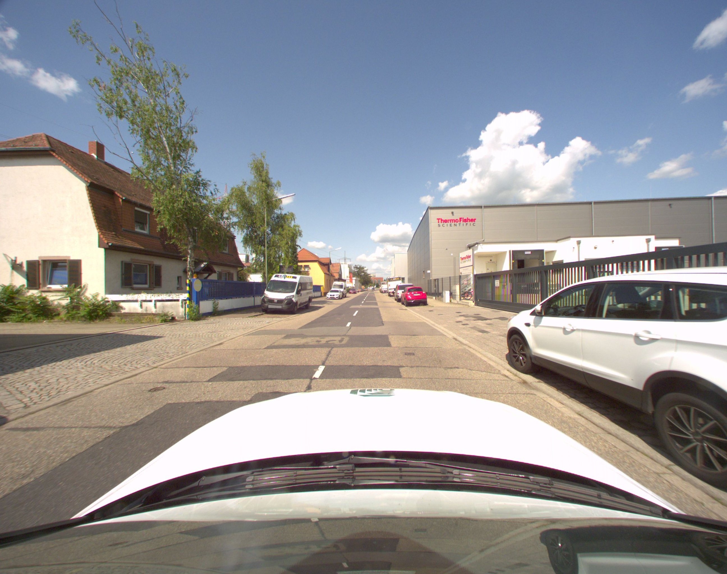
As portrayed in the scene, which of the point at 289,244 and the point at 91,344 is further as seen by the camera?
the point at 289,244

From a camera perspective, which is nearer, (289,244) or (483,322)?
(483,322)

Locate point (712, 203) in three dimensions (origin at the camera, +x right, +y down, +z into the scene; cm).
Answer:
(3707, -870, 2931)

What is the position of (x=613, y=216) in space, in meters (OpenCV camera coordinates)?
(27.13, -7.56, 30.16)

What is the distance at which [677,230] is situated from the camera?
1172 inches

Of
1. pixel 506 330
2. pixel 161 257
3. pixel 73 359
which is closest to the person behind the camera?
pixel 506 330

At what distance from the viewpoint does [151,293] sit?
1608cm

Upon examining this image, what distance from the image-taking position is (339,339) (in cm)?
785

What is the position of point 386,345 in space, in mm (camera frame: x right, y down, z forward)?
(449, 1538, 7011)

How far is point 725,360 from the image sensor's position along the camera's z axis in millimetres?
2016

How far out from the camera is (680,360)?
2257 mm

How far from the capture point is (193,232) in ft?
48.2

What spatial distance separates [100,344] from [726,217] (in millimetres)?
51594

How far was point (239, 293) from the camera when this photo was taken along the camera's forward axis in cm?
1773

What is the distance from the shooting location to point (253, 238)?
23.7 meters

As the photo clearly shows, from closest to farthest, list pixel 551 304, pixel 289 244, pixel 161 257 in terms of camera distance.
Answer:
1. pixel 551 304
2. pixel 161 257
3. pixel 289 244

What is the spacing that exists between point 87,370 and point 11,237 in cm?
1505

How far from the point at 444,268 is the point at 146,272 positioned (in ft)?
88.5

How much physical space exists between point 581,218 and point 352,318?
3147 cm

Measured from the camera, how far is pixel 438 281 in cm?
2705

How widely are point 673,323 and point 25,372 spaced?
31.4 feet

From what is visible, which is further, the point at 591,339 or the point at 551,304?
the point at 551,304

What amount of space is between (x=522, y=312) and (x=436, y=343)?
2844 mm
